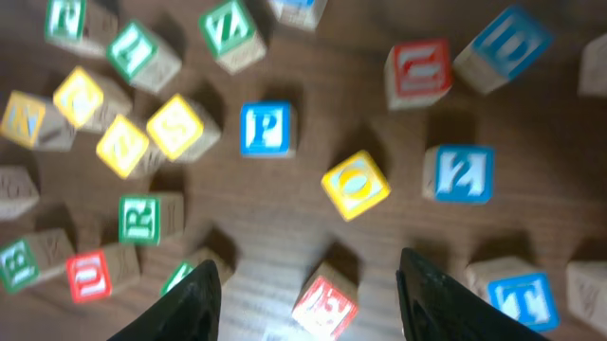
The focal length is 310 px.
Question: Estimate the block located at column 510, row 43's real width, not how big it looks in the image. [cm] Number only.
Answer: 3.0

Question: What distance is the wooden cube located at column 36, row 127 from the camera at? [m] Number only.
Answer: 0.211

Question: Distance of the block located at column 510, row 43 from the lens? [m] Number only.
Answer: 0.167

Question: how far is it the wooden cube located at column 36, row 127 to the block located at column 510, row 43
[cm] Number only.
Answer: 30.4

